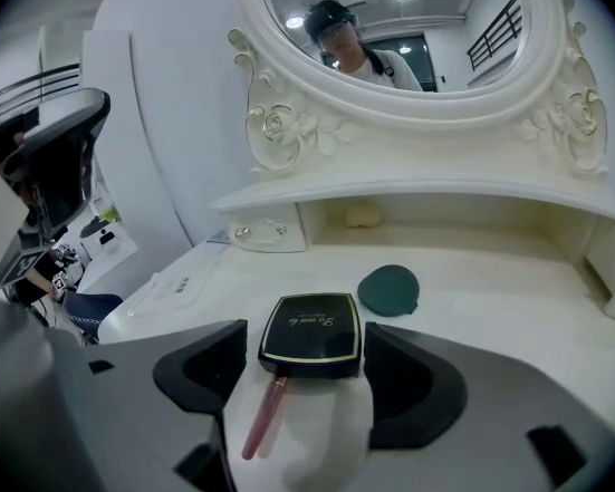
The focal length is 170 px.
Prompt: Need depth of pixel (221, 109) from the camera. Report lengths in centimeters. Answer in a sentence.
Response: Pixel (221, 109) lies at roughly 31.4 cm from the camera.

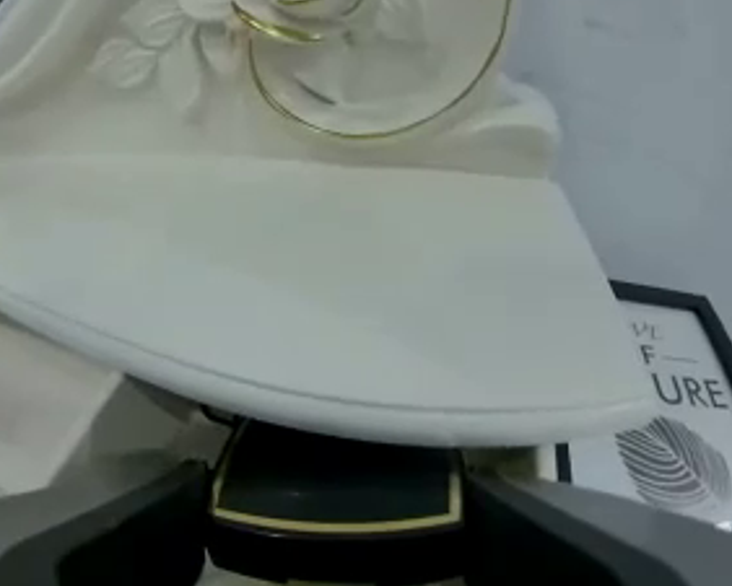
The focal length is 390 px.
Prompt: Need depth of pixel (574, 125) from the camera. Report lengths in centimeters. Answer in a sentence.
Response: Pixel (574, 125) lies at roughly 20.4 cm from the camera.

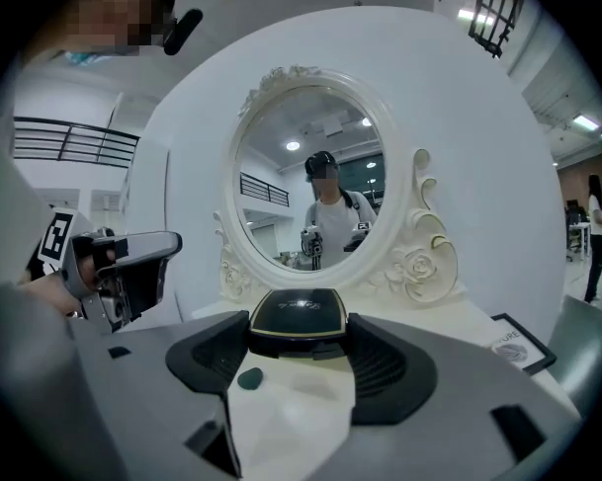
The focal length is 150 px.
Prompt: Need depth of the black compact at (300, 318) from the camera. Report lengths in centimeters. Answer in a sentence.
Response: The black compact at (300, 318) lies at roughly 9.6 cm from the camera.

